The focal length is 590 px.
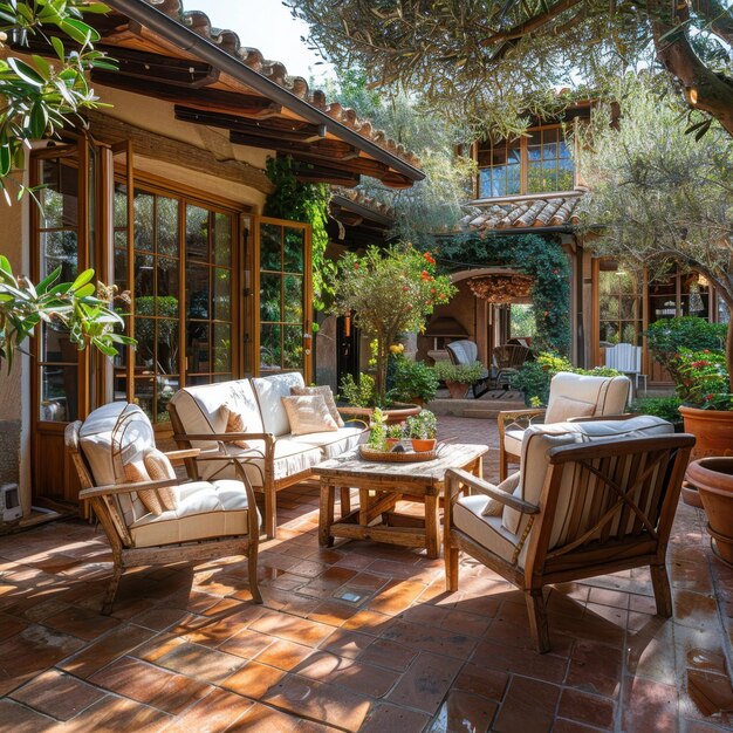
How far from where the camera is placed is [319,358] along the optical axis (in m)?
8.90

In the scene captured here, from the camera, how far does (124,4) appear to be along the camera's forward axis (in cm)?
283

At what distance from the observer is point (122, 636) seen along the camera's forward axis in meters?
2.39

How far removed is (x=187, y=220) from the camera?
5543 mm

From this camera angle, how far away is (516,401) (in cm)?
970

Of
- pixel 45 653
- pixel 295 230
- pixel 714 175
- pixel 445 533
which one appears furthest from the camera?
pixel 295 230

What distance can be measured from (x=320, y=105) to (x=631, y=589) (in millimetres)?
3831

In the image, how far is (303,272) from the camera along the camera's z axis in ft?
20.4

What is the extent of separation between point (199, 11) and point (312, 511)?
323 cm

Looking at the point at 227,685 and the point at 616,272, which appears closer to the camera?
the point at 227,685

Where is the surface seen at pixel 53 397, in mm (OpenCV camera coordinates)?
(-2118, 210, 4012)

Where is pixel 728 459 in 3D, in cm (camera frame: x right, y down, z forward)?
(213, 55, 348)

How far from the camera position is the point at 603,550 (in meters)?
2.42

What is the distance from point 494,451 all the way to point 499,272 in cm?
503

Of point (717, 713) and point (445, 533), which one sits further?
point (445, 533)

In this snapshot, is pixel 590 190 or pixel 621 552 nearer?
pixel 621 552

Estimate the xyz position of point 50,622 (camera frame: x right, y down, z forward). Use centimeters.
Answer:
(-134, 109, 252)

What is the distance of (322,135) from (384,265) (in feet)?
6.07

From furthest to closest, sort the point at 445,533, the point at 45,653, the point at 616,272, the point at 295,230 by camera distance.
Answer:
the point at 616,272
the point at 295,230
the point at 445,533
the point at 45,653

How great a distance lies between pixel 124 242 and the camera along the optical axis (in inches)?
178

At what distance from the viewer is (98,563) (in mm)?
3189

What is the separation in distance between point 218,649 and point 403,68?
262 centimetres

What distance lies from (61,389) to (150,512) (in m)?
1.75
